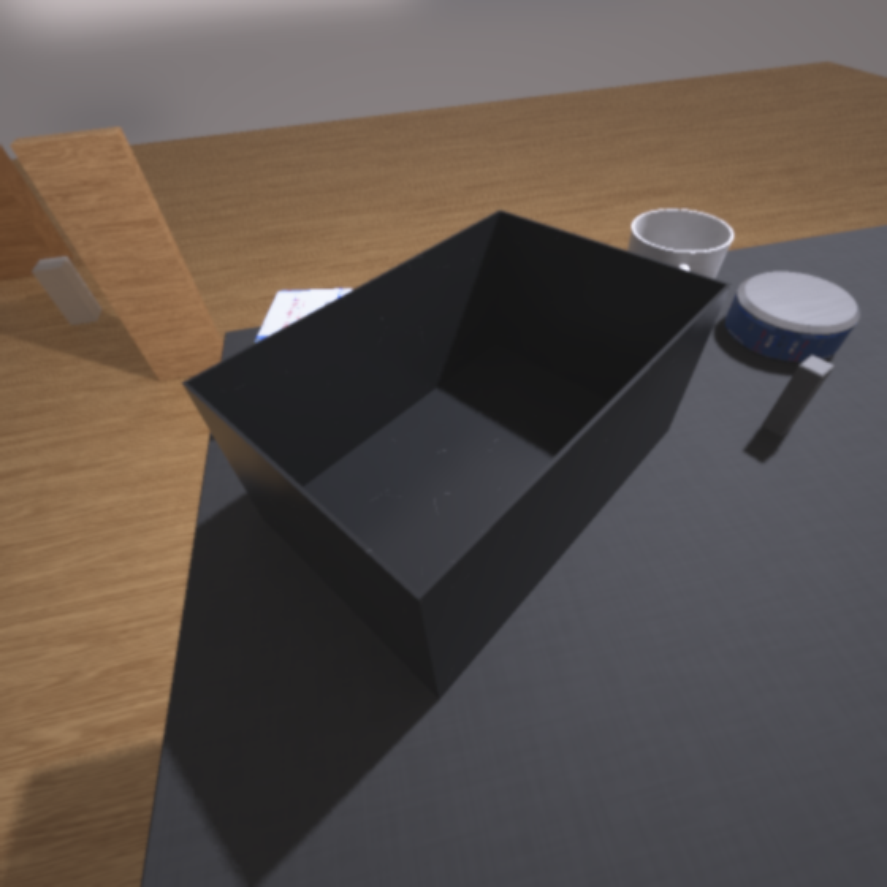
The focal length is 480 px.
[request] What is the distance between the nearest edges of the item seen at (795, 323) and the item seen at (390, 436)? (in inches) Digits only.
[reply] 5
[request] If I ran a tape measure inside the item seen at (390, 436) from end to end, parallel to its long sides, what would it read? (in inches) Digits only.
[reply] 9
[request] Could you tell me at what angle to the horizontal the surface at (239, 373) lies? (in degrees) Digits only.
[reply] 90
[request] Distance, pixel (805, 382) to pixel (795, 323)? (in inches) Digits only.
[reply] 3
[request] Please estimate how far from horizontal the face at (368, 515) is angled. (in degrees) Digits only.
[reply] 0
